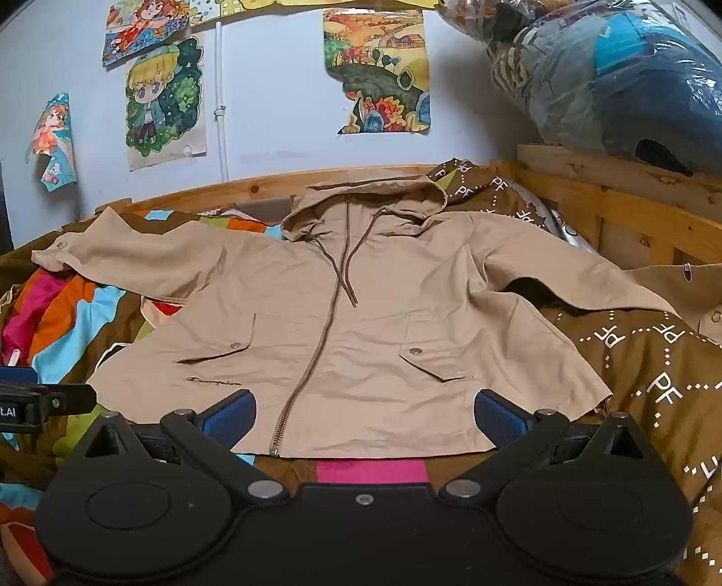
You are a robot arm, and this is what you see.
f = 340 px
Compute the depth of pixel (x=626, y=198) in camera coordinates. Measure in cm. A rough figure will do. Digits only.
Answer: 41
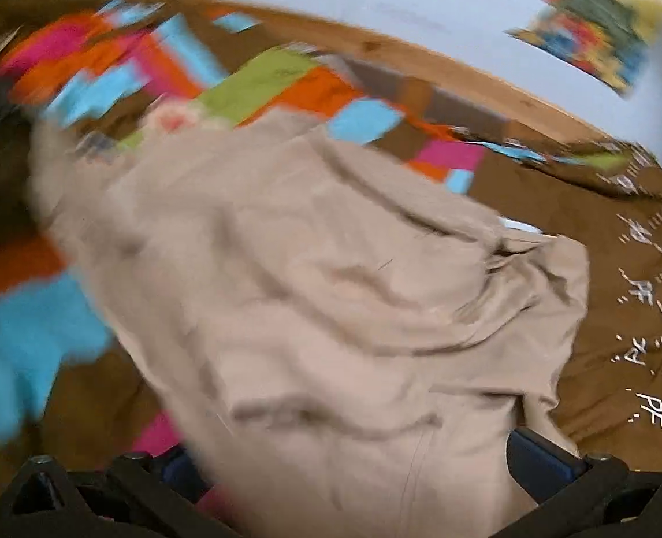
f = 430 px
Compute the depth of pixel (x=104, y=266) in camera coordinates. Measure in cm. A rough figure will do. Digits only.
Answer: 32
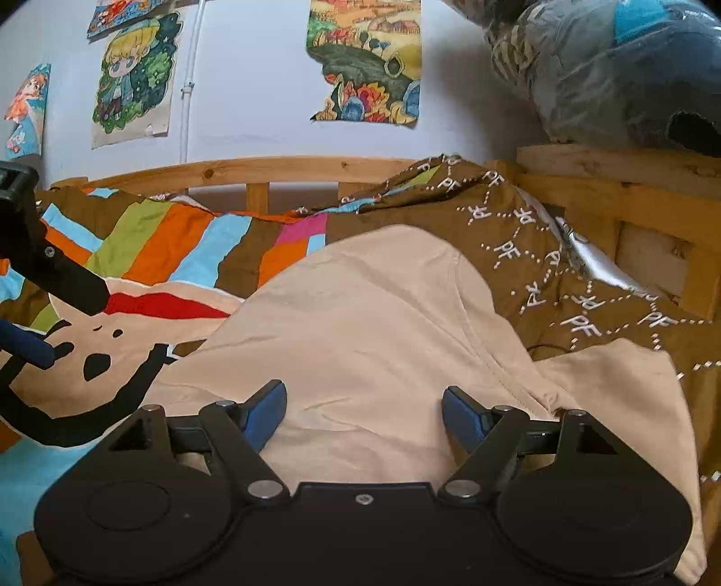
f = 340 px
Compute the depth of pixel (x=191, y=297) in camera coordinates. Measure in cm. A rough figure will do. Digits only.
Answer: 41
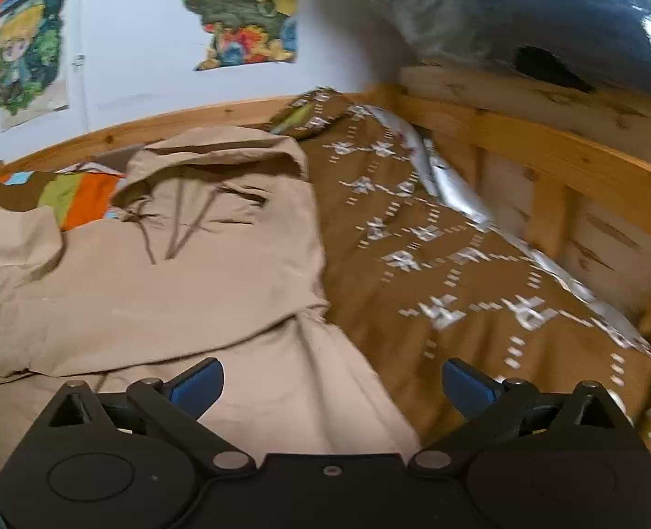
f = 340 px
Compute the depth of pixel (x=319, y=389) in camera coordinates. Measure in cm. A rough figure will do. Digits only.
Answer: 24
